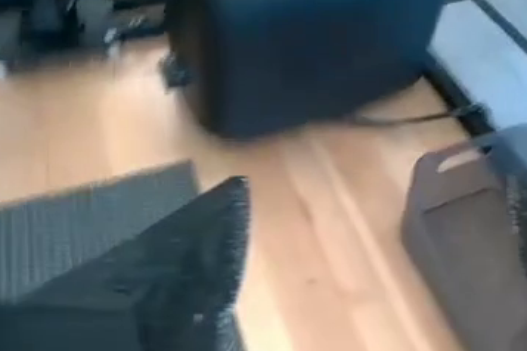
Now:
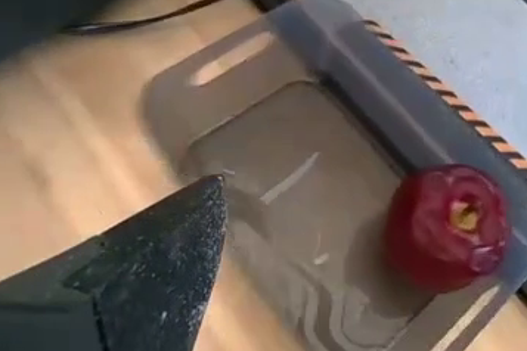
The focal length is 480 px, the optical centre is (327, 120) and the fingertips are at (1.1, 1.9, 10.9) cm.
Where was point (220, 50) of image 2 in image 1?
[451, 152]
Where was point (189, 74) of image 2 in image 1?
[443, 161]
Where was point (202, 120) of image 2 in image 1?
[433, 197]
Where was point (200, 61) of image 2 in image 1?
[441, 155]
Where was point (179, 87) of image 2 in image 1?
[430, 169]
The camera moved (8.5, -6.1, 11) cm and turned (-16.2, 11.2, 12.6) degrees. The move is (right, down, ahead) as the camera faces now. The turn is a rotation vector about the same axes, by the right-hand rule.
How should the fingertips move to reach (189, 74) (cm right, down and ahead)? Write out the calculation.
In image 1: (443, 161)
Lens distortion: small
Corrected for the turn = (443, 161) rotated by (16.2, -11.2, -12.6) degrees = (340, 9)
Disparity in x = 340 − 189 = 151 px
Pixels from centre = 340 − 327 = 13 px
Depth = (focal length × move right − pixels from centre × move ahead) ÷ disparity = (480 × 8.5 − 13 × 11) ÷ 151 = (4080 − 143) ÷ 151 = 3937 ÷ 151 = 26.1 cm
Right of the camera = (x − centre x) × depth ÷ focal length = (189 − 327) × 26.1 ÷ 480 = -7.5 cm
Down from the camera = (y − centre y) × depth ÷ focal length = (74 − 120) × 26.1 ÷ 480 = -2.5 cm
Offset = (right, down, depth) − fingertips = (-7.5, -2.5, 26.1) − (1.1, 1.9, 10.9) = (-8.6, -4.4, 15.2) cm
Between the fingers? no
